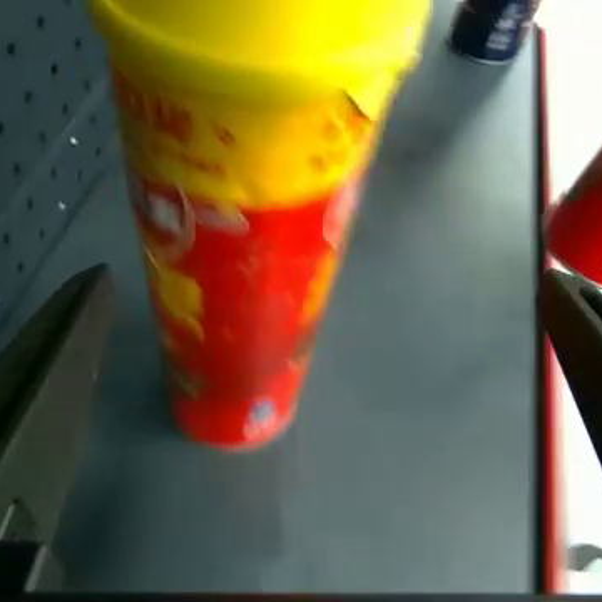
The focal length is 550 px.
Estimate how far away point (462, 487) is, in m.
0.262
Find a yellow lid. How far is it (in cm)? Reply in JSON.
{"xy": [276, 49], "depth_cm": 9.4}
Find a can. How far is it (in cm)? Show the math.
Location: (487, 40)
Edge pixels: (452, 31), (529, 31)
Size in pixels = 529 - 452 = 77 px
True size ≈ 6.0 cm
Depth = focal length · true size / size in pixels = 550 · 6.0 / 77 = 42.9 cm
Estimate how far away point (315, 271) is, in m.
0.153
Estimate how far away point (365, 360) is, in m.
0.297
